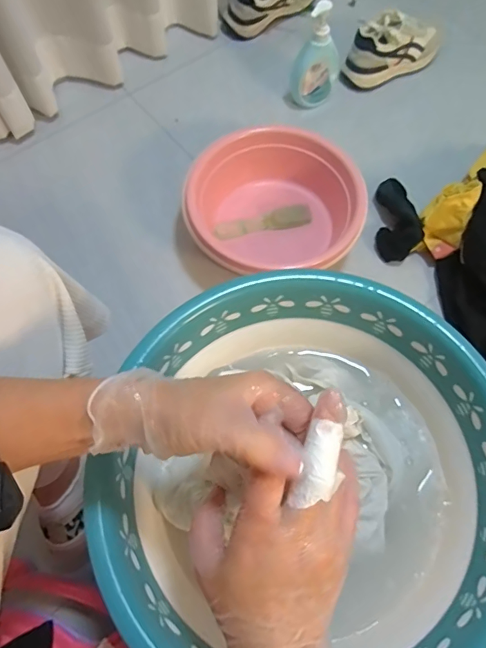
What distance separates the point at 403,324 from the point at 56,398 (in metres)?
0.329

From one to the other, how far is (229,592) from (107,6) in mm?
1177

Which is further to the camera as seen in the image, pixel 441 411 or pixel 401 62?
pixel 401 62

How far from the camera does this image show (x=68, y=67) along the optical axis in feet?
3.425

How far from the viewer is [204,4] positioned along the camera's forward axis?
3.685 ft

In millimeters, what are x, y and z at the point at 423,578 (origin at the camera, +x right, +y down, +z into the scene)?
(169, 238, 433)

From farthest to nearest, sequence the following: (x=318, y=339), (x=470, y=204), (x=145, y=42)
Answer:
(x=145, y=42) > (x=470, y=204) > (x=318, y=339)

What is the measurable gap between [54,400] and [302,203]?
0.726 m

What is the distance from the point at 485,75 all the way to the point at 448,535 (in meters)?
1.228

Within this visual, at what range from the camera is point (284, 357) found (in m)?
0.528

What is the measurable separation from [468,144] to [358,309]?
2.737ft

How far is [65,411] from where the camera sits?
0.282 m

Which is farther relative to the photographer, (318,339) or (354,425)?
(318,339)

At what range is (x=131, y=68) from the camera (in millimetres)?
1117

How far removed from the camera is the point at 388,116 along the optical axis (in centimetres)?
109.6

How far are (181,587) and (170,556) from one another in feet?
0.096

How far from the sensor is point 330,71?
1025 millimetres

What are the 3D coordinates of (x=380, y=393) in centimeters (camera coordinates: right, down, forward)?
(15.3, 7.8, 51.8)

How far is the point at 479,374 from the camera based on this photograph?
0.431 metres

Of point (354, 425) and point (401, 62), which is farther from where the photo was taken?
point (401, 62)

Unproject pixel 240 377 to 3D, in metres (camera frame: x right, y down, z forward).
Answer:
(-0.001, 0.034, 0.294)

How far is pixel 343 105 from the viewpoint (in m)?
1.092

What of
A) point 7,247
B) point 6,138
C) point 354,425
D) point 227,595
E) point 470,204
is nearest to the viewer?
point 227,595
